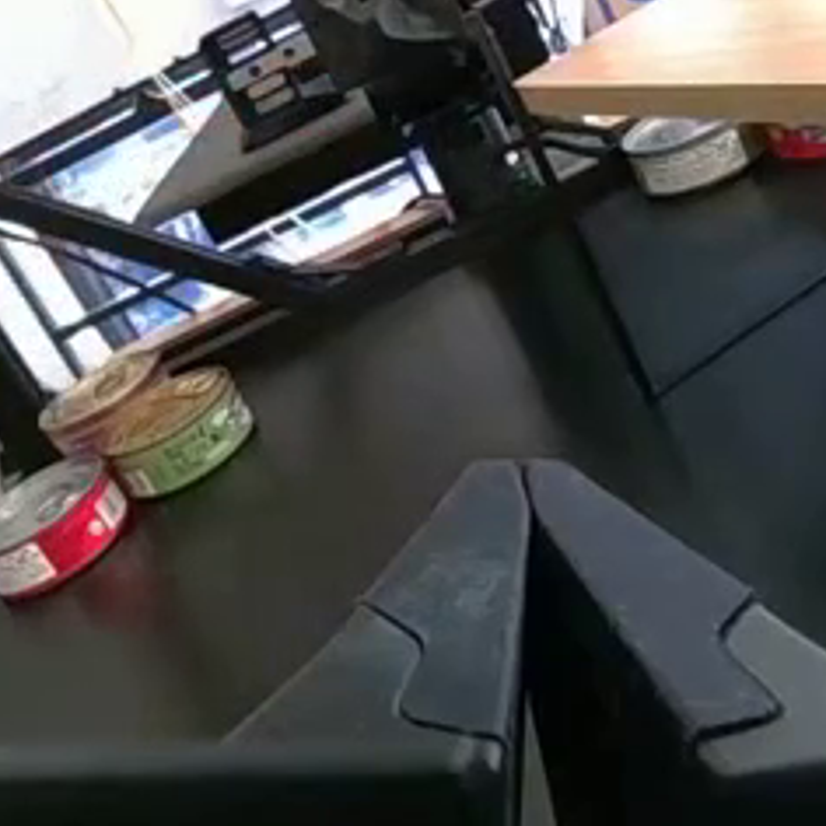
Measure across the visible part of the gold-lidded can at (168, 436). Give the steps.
Real size ≈ 8.0 cm
Edge pixels: (118, 471), (237, 391)
Size in pixels = √((237 − 118)² + (471 − 391)²) = 143 px
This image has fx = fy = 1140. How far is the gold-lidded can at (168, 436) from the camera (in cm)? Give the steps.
Depth = focal length × real size ÷ size in pixels = 1140 × 8.0 ÷ 143 = 63.8 cm
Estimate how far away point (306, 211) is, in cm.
115.7
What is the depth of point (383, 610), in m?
0.073
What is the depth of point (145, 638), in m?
0.500
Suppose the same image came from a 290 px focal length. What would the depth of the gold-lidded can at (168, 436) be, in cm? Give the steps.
Depth = focal length × real size ÷ size in pixels = 290 × 8.0 ÷ 143 = 16.2 cm
